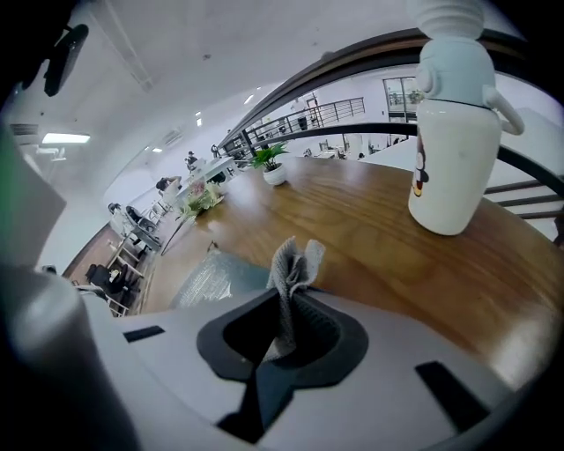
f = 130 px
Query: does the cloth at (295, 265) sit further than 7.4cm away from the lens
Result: Yes.
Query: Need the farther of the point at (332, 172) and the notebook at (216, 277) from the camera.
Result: The point at (332, 172).
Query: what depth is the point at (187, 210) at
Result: About 39.2cm.
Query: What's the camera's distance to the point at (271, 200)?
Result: About 28.4cm.
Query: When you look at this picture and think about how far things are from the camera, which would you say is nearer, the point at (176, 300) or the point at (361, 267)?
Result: The point at (361, 267).
